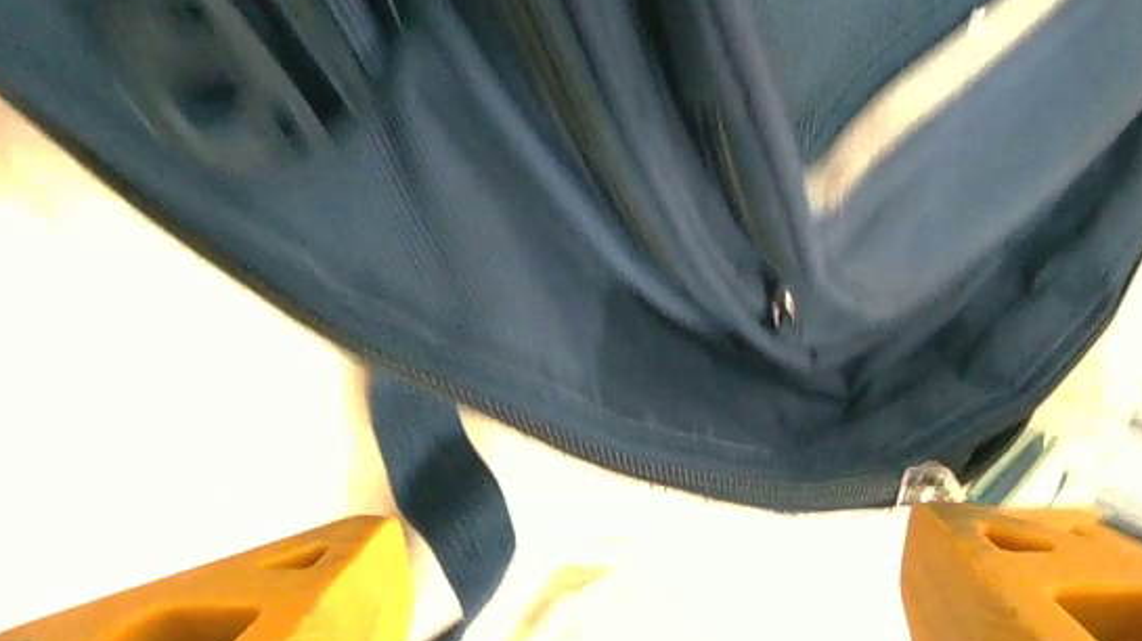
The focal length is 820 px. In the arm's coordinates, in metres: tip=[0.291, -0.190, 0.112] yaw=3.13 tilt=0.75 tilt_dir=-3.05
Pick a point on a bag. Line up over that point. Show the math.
Bag: pixel (721, 116)
Where the gripper would land: (385, 342)
Gap right in the image ≈ 0.047 m
Gap up in the image ≈ 0.037 m
Image right, in the arm's axes = (cos(yaw), sin(yaw)) = (cos(3.13), sin(3.13)) = (-1.000, 0.012)
Image up, in the arm's axes = (-sin(yaw), cos(yaw)) = (-0.012, -1.000)
Move = gap right × image right + gap up × image up = 0.047 × (-1.000, 0.012) + 0.037 × (-0.012, -1.000) = (-0.047, -0.036) m
New position = tip + move = (0.291, -0.190) + (-0.047, -0.036) = (0.244, -0.226) m
Length of the move = √((-0.047)² + (-0.036)²) = 0.059 m
Already lined up (within 0.02 m)? 0.059 ≥ 0.02, so no
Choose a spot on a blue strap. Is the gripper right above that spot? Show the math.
Blue strap: pixel (447, 491)
Where the gripper would land: (385, 342)
Gap right in the image ≈ 0.021 m
Gap up in the image ≈ -0.059 m
Image right, in the arm's axes = (cos(yaw), sin(yaw)) = (cos(3.13), sin(3.13)) = (-1.000, 0.012)
Image up, in the arm's axes = (-sin(yaw), cos(yaw)) = (-0.012, -1.000)
Move = gap right × image right + gap up × image up = 0.021 × (-1.000, 0.012) + (-0.059) × (-0.012, -1.000) = (-0.020, 0.059) m
New position = tip + move = (0.291, -0.190) + (-0.020, 0.059) = (0.271, -0.131) m
Length of the move = √((-0.020)² + 0.059²) = 0.062 m
Lined up (within 0.02 m)? 0.062 ≥ 0.02, so no
